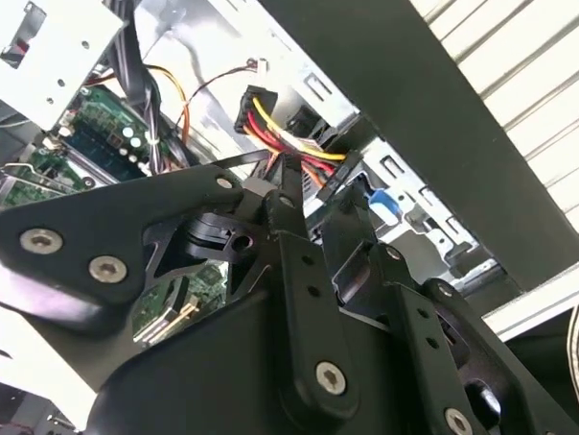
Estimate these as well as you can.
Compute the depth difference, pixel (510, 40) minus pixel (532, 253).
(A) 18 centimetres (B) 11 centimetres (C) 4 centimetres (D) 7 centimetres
B
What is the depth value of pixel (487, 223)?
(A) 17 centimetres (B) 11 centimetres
A
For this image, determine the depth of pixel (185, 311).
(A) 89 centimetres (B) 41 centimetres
B
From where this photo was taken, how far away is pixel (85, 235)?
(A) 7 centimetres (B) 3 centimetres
A
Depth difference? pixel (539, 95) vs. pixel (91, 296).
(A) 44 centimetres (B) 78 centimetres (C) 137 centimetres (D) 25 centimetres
D
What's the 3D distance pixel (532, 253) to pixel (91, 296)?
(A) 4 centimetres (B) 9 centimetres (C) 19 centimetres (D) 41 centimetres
C
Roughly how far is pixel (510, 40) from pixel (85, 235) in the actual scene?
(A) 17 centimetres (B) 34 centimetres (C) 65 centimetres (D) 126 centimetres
B
